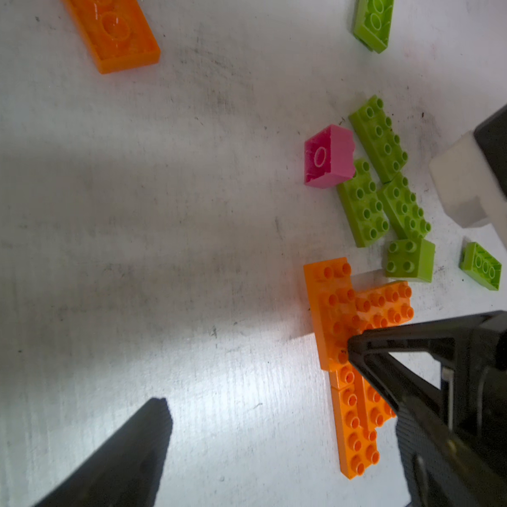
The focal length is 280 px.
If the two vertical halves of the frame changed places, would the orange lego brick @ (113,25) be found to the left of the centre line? no
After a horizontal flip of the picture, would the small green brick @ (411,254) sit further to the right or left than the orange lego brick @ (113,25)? left
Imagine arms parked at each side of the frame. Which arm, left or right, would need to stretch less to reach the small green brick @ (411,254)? right
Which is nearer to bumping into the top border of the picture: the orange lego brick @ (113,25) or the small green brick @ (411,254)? the orange lego brick
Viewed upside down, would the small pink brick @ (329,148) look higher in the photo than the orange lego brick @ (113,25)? yes
